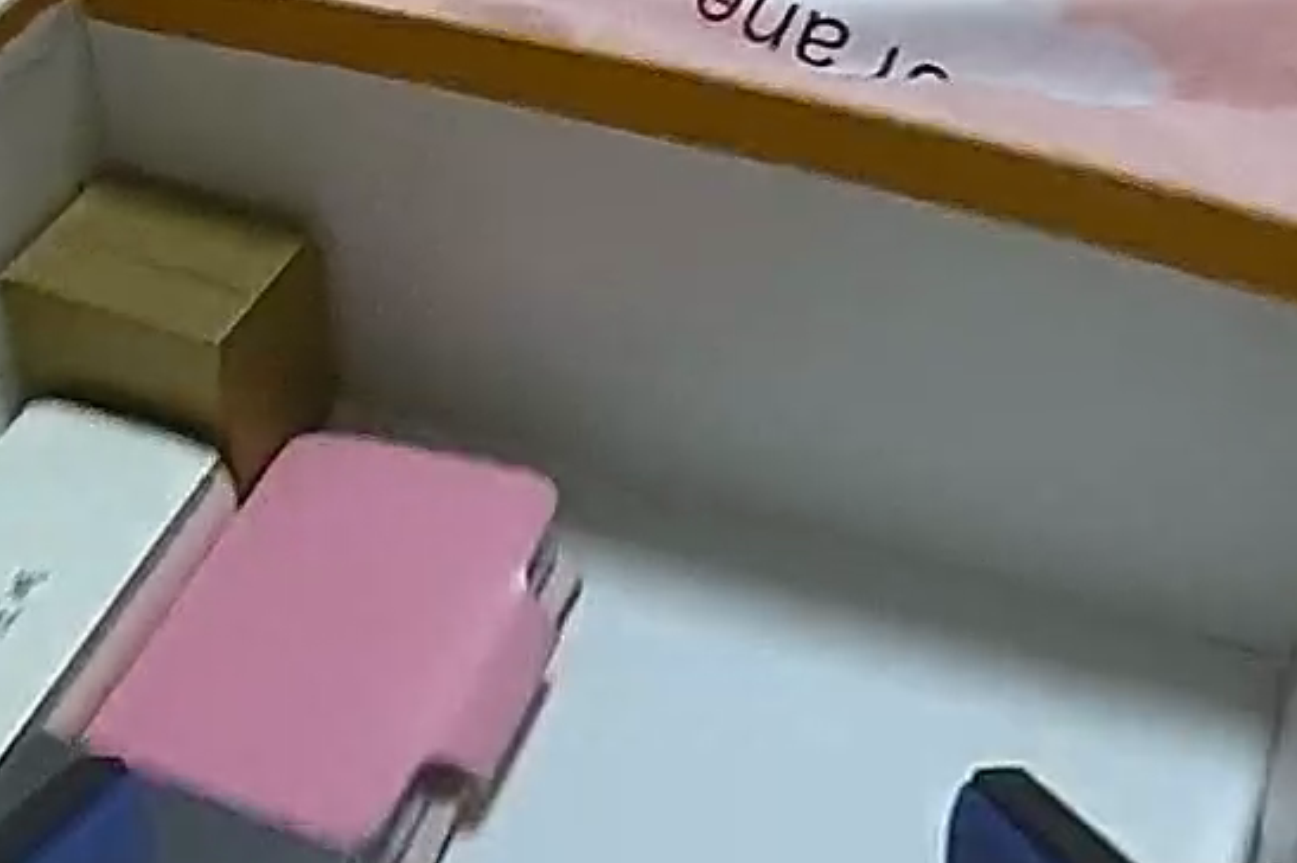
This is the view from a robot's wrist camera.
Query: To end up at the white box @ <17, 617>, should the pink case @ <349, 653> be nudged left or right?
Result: Left
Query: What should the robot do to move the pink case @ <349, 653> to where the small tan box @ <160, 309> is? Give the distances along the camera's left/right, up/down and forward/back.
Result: 4.3 centimeters to the left; 6.9 centimeters up; 2.3 centimeters forward
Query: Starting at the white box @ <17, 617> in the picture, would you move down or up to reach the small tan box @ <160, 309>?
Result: Up
